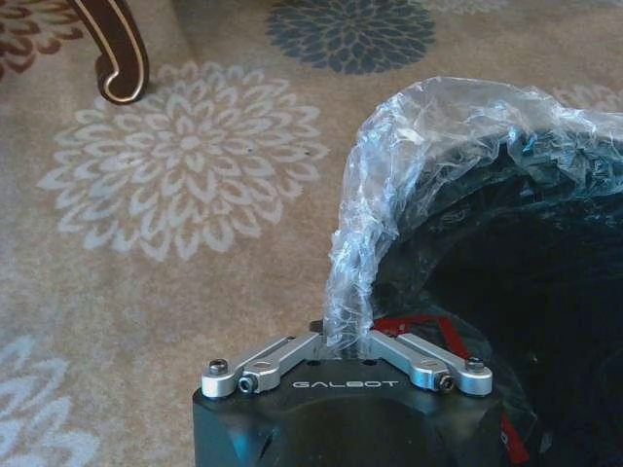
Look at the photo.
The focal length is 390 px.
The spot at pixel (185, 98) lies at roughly 0.70 m from the camera.
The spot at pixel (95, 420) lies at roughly 0.41 m from the camera.
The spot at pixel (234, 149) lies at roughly 0.63 m from the camera.
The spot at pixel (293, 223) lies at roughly 0.55 m from the camera.
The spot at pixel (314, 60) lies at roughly 0.77 m from the camera.
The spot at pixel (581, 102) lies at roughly 0.72 m from the camera.
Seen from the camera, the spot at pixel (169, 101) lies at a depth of 0.69 m.
